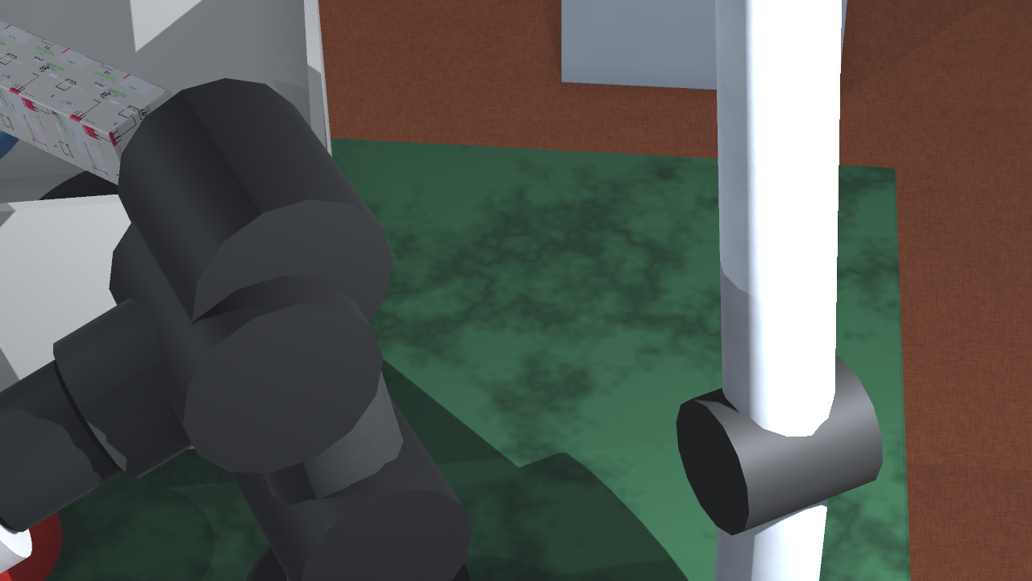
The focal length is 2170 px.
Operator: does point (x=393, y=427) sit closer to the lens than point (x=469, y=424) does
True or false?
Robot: True
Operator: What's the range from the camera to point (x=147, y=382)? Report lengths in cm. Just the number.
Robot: 85.5
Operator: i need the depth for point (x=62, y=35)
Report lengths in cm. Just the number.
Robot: 129.2
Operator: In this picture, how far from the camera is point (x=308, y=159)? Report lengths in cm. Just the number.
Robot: 85.9
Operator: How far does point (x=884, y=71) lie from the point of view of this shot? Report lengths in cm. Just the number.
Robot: 285.7
